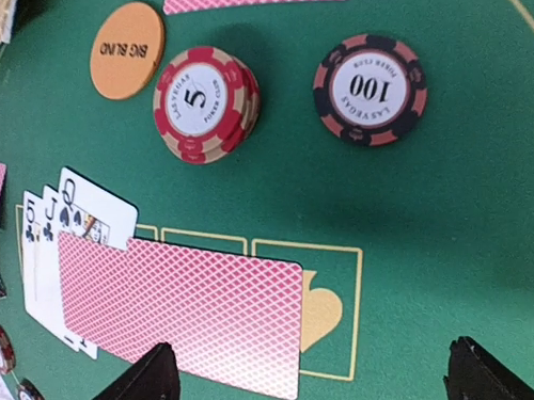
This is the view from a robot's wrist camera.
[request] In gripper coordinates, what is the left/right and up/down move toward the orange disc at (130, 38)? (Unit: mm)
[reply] 86 to the left; 81 up
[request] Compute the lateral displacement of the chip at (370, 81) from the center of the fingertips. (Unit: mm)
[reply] 20 to the right
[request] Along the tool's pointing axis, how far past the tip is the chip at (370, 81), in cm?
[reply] 6.4
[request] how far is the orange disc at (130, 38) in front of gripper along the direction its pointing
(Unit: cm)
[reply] 10.6
